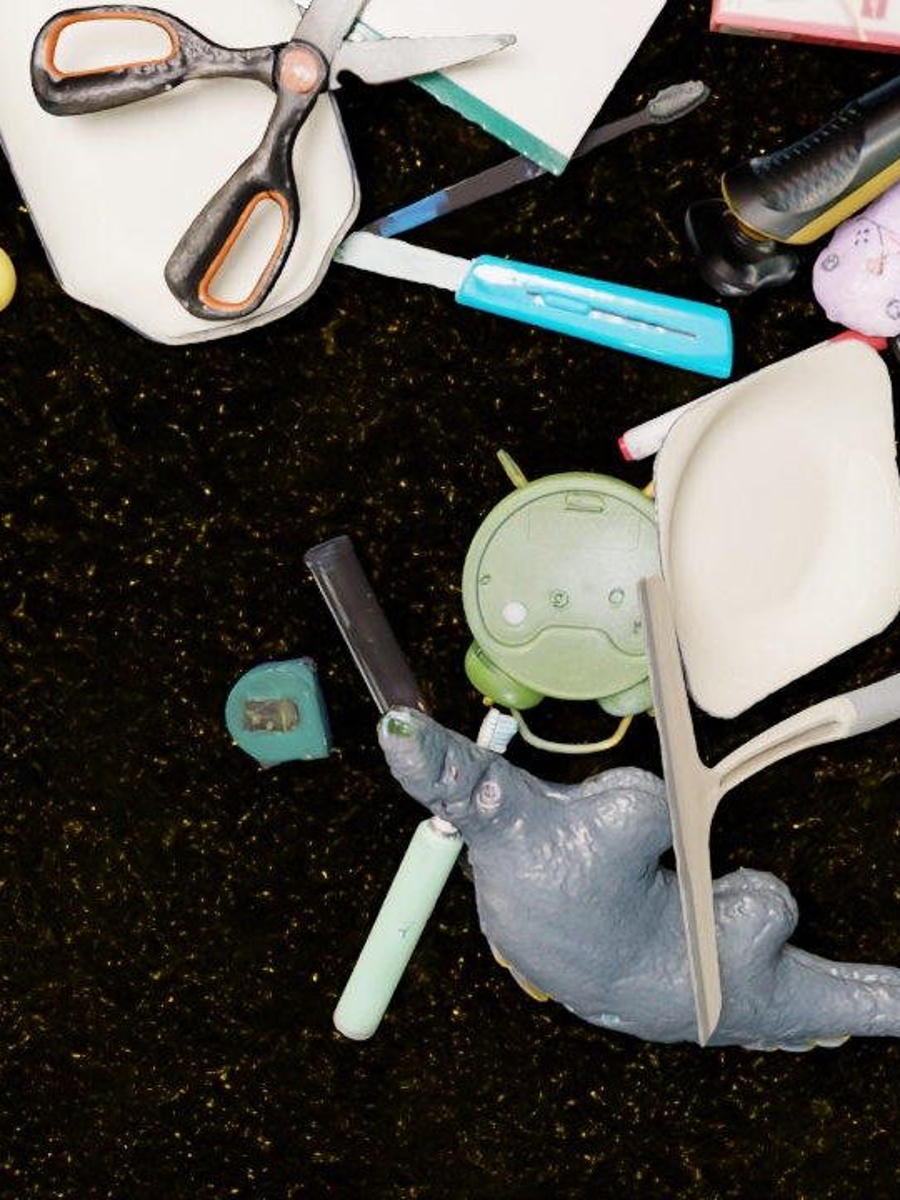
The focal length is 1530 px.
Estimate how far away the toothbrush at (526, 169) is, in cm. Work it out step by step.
Edge pixels: (377, 235), (707, 86)
Actual size parallel to the image plane: about 18.0 cm
Apparent size = sqrt((707 - 377)^2 + (235 - 86)^2) = 362 px
Distance from the camera = focal length * actual size / apparent size = 1530 * 18.0 / 362 = 76.1 cm
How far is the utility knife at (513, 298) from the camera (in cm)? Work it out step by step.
Edge pixels: (347, 237), (733, 348)
Actual size parallel to the image plane: about 20.3 cm
Apparent size = sqrt((733 - 347)^2 + (348 - 237)^2) = 402 px
Distance from the camera = focal length * actual size / apparent size = 1530 * 20.3 / 402 = 77.3 cm
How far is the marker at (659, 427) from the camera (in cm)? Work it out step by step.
Edge pixels: (621, 454), (881, 336)
Actual size parallel to the image plane: about 14.7 cm
Apparent size = sqrt((881 - 621)^2 + (454 - 336)^2) = 286 px
Distance from the camera = focal length * actual size / apparent size = 1530 * 14.7 / 286 = 78.6 cm
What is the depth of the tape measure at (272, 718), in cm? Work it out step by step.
Edge pixels: (267, 662), (283, 762)
Actual size parallel to the image plane: about 5.5 cm
Apparent size = sqrt((283 - 267)^2 + (762 - 662)^2) = 101 px
Distance from the camera = focal length * actual size / apparent size = 1530 * 5.5 / 101 = 83.3 cm
